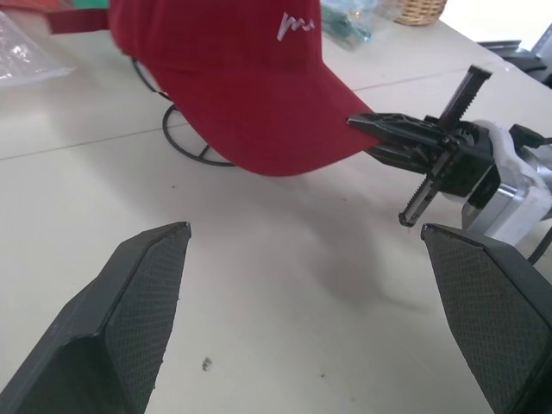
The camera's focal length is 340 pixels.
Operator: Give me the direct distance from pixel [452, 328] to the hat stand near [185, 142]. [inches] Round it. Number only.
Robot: 12
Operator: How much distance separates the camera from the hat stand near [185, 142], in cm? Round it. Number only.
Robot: 35
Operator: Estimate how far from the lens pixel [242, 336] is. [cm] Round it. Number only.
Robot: 23
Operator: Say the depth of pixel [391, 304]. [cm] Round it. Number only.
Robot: 27
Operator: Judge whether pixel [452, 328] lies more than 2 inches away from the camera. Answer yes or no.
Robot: yes
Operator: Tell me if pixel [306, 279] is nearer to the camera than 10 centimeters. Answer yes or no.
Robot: no
